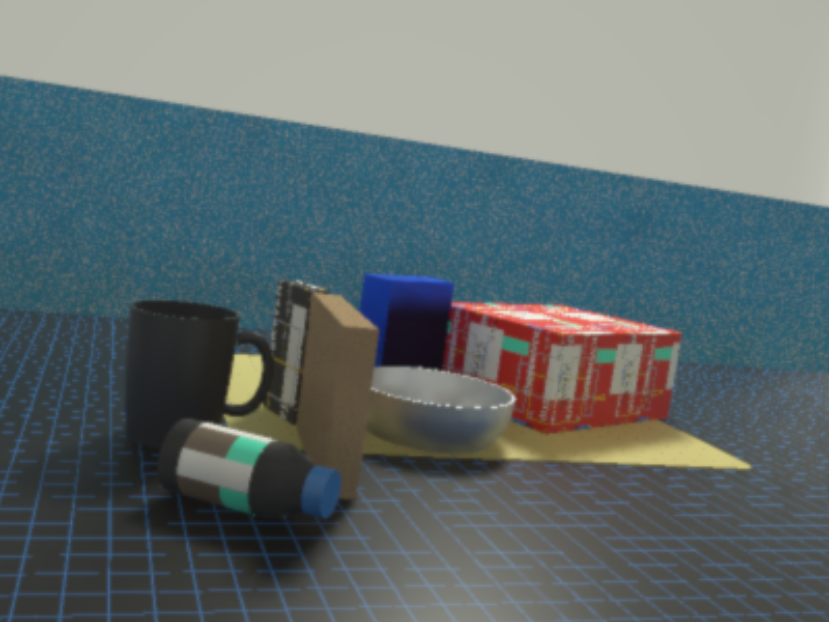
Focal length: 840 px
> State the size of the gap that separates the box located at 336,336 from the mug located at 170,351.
Approximately 1in.
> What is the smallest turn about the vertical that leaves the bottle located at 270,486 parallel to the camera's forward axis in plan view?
Approximately 73 deg.
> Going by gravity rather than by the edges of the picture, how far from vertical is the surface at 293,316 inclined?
Approximately 0 deg.
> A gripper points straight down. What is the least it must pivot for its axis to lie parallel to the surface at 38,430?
Approximately 90 deg.
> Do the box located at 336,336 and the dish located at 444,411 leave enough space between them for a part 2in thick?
Nope.
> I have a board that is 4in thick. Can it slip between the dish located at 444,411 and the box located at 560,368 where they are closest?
Nope.
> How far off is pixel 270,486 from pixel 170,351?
Approximately 6in.
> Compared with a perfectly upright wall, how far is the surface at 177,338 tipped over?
Approximately 1 deg.
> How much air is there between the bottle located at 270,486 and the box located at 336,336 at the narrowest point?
Approximately 1in.
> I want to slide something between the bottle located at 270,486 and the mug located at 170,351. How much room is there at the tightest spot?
Approximately 2in.
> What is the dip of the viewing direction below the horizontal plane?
Approximately 7 deg.
